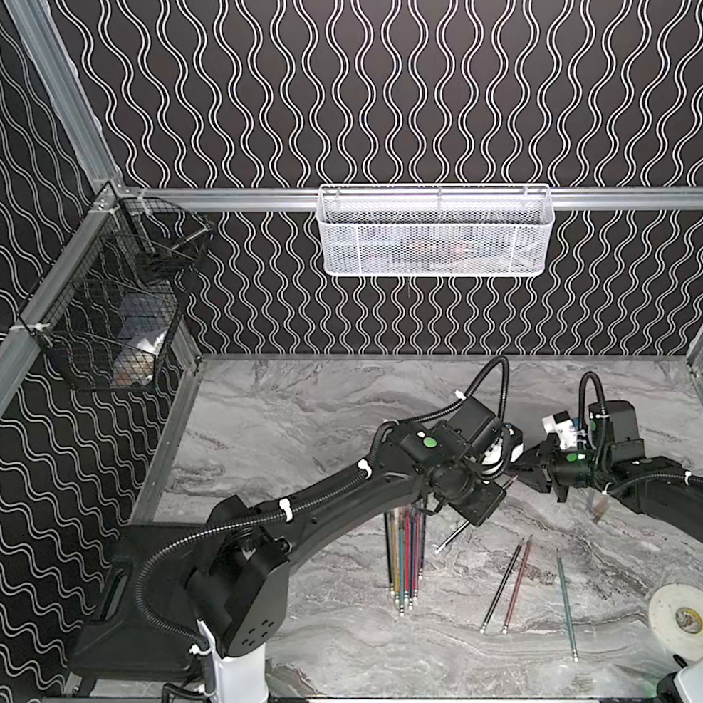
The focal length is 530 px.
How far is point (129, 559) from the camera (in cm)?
85.6
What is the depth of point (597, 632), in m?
0.852
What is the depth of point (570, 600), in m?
0.885
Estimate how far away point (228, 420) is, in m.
1.121
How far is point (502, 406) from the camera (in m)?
0.752
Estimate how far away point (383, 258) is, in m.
0.913
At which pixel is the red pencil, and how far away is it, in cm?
(530, 543), 94.9 cm
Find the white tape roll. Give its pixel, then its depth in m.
(685, 618), 0.863 m
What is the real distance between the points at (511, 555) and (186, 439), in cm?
68.6
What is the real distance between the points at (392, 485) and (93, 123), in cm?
79.4
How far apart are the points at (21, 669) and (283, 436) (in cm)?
54.4
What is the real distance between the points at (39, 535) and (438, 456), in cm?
61.3
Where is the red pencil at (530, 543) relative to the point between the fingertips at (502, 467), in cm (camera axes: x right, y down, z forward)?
6.1, 14.1, 6.2
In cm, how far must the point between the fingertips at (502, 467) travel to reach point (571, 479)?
12.6
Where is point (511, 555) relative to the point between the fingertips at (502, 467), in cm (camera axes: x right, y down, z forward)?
2.3, 15.9, 4.2
